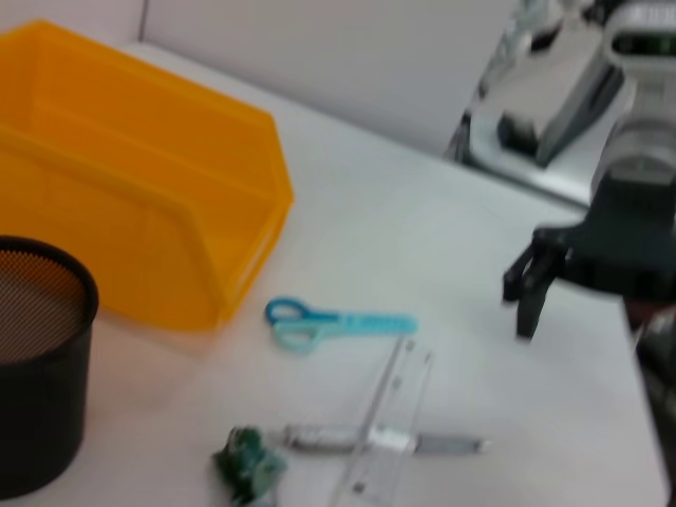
Question: What depth would a depth sensor at the camera report for the bin @ (160, 190)? No need to be exact. Write numbers in words.
Answer: Thirty-five centimetres

Question: What's the depth to the surface at (495, 88)? No need to be exact. Write numbers in words.
Answer: Two hundred seventy-one centimetres

Question: Find the distance between the surface at (389, 307) and the bin @ (160, 190). No need to be exact. Write numbers in words.
Answer: Twenty-three centimetres

Question: Estimate the distance from the camera to the surface at (389, 307). No need to be exact. Write numbers in words.
Answer: Fifty-two centimetres

Question: Depth of the surface at (489, 22) from the viewer? No need to be exact. Write numbers in words.
Answer: Seventy-one centimetres

